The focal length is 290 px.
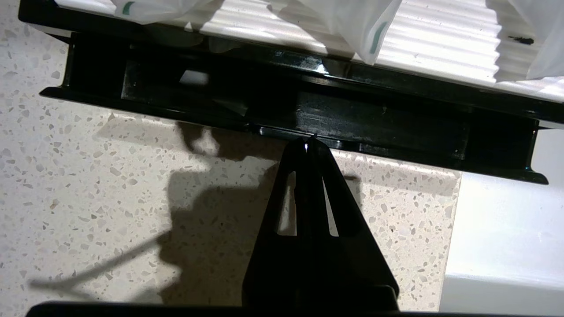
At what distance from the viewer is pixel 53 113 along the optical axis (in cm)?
16.8

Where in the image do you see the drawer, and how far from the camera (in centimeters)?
(308,114), 15.6 centimeters

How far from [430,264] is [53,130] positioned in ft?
0.807

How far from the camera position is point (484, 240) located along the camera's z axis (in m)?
0.317

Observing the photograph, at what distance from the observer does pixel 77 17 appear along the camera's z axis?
10.2 centimetres

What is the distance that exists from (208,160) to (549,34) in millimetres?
162

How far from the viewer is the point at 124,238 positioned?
17.2 cm

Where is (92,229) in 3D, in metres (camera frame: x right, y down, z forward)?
(-0.114, 0.041, 0.171)

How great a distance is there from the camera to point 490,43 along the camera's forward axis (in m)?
0.108

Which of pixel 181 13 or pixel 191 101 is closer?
pixel 181 13

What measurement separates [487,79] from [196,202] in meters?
0.156

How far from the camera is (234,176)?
173 millimetres

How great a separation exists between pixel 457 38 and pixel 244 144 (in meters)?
0.117

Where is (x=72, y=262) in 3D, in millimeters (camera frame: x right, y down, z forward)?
(-126, 61, 171)

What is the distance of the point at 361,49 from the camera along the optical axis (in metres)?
0.094

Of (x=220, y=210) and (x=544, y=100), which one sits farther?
(x=220, y=210)

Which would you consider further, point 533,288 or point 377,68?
point 533,288

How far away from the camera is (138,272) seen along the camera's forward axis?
0.567 ft
